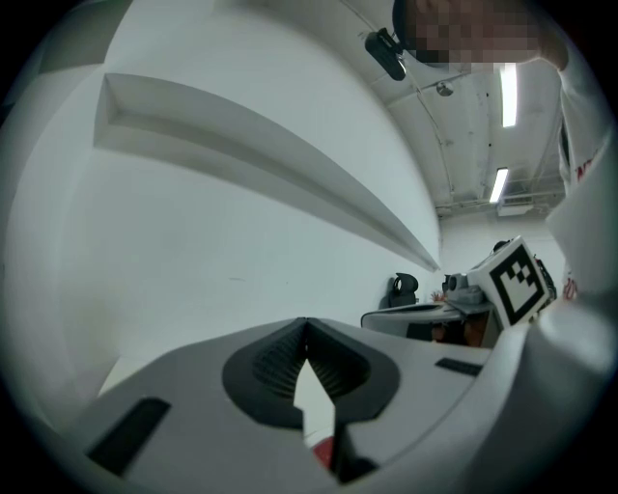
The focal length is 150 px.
From the camera, how far is the surface at column 242, row 289 in cm? No need to be exact. Number only.

41

Find the depth of the surface at column 334, row 178. Measure in cm. No need to be exact. Number only.

57

How far back from the lens is the surface at column 309, row 198 in cm? No need to be exact. Number only.

60

Which one is less deep in the scene, the surface at column 412, row 299 or the surface at column 227, row 232?

surface at column 227, row 232

How far into the scene is the surface at column 440, row 273, counting from the camera in cm? No need to be exact. Number only.

336

Length of the straight line joining the surface at column 227, row 232 and the surface at column 242, row 289 in cm? No need to be exact. Number only.

18

Give the depth of the surface at column 174, row 238 relative to the camera. Measure in cm. No need to be exact. Number only.

30

I need the actual distance from the surface at column 174, row 238 to the surface at column 334, row 178, not the on-screen one. Measure in cm. No need to be exact. Number only.

59

